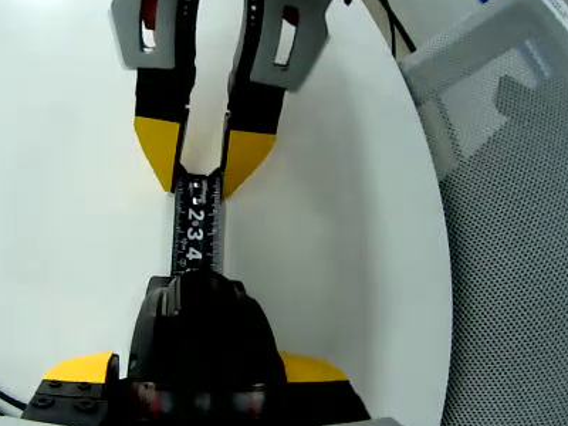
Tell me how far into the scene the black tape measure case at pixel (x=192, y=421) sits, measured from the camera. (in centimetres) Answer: 5.8
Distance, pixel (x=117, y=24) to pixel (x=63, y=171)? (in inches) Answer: 3.7
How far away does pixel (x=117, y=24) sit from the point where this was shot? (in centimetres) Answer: 8.8
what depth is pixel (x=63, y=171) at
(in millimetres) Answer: 136
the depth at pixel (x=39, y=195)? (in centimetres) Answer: 12.7
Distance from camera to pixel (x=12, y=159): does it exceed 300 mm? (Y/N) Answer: N.
